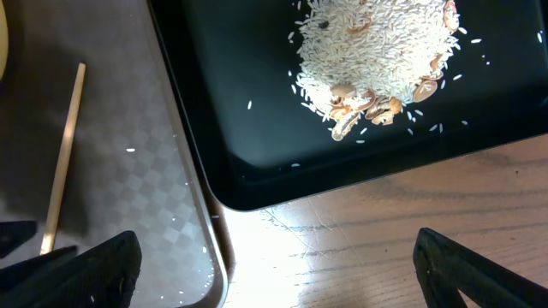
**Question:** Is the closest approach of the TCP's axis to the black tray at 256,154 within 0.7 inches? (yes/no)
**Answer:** No.

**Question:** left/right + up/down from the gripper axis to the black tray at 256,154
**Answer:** Left: 1.3 centimeters; down: 2.5 centimeters.

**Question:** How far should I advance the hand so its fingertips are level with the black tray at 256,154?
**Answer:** 13.6 centimeters.

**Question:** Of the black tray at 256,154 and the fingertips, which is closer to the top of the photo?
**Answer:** The black tray at 256,154.

